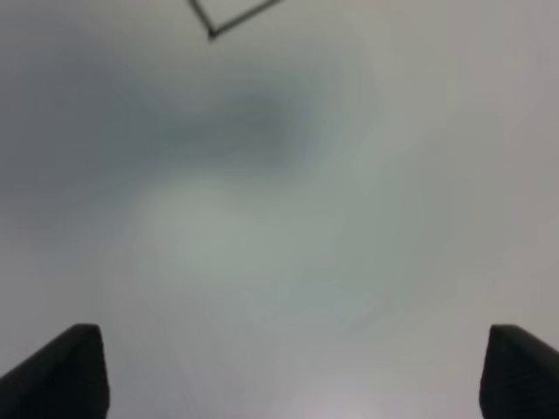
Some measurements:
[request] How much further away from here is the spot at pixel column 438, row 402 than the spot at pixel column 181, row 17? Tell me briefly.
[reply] by 3.6 inches
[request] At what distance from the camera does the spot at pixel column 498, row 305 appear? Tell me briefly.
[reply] 10.5 inches or so.
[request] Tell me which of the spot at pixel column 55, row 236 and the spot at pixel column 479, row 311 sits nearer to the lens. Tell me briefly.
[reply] That's the spot at pixel column 55, row 236.
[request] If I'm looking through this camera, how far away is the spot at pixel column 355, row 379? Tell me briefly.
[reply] Around 9.9 inches.
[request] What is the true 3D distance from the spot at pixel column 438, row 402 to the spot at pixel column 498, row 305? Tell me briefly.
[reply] The distance is about 2.3 inches.
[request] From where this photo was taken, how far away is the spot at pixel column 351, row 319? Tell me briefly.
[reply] The camera is 9.5 inches from the spot at pixel column 351, row 319.
